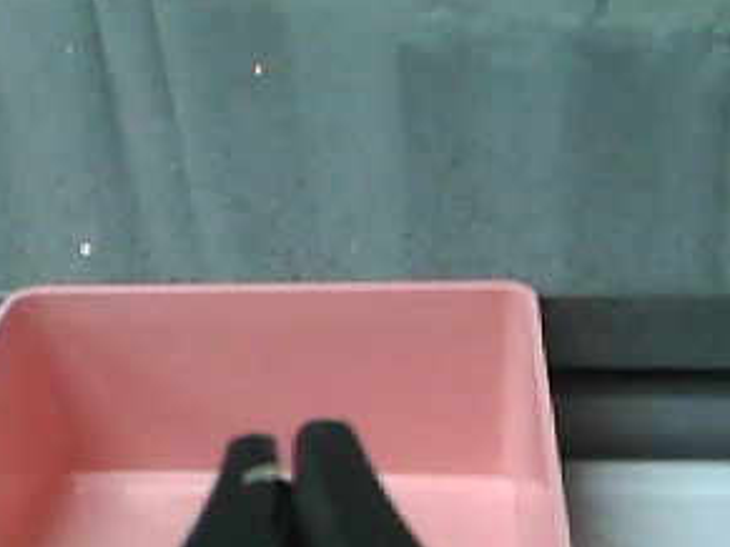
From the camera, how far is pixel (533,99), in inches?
31.5 in.
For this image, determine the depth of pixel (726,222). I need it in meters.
0.623 m.
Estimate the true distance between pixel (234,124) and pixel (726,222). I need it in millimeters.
315 mm.
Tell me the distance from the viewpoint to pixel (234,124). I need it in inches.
30.9 in.
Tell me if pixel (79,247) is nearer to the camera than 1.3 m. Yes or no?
Yes.
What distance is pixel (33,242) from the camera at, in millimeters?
632 mm.
